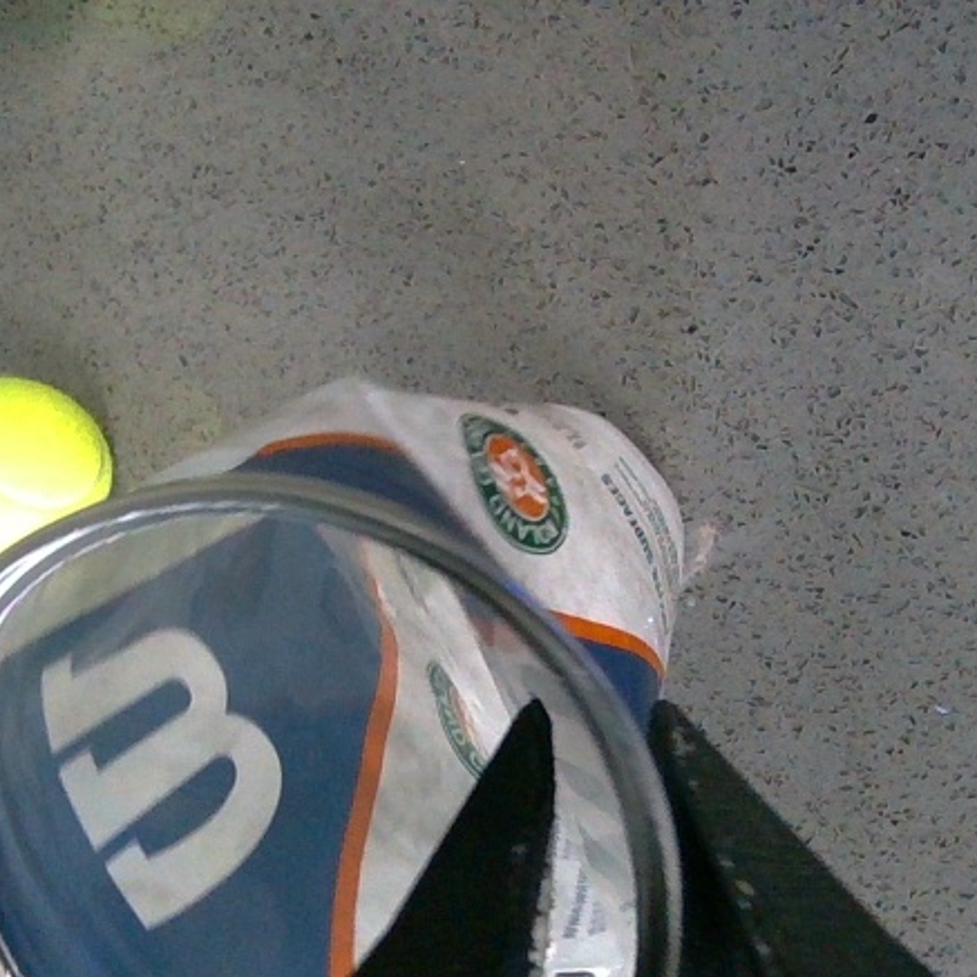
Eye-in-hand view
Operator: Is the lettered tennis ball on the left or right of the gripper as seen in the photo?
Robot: Left, no doubt.
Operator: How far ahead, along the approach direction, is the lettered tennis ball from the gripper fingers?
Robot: That'd be 20.0cm.
